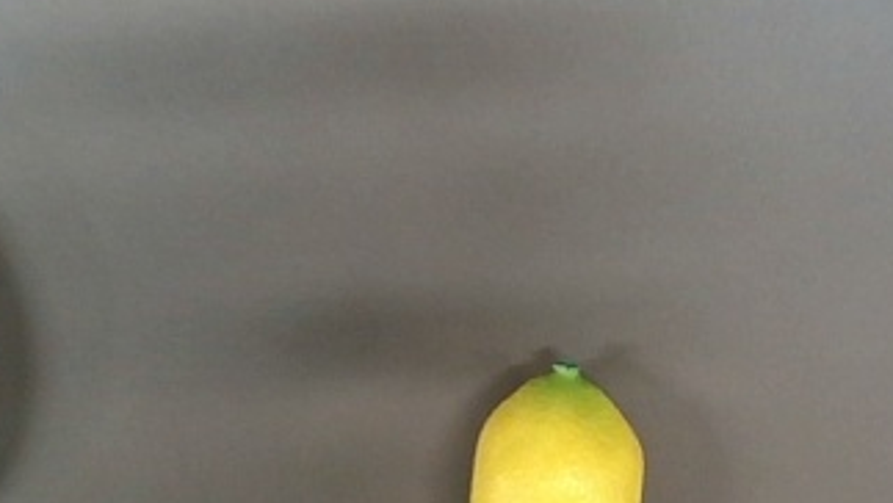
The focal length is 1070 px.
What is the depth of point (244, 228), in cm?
38.3
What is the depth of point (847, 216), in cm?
35.9
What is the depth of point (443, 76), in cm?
35.9
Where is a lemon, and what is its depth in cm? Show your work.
Pixel: (562, 457)
Edge pixels: (474, 486), (639, 498)
Span in pixels = sqrt((639 - 474)**2 + (498 - 486)**2) = 165 px
Actual span ~ 5.4 cm
Depth = focal length * actual span / span in pixels = 1070 * 5.4 / 165 = 35.0 cm
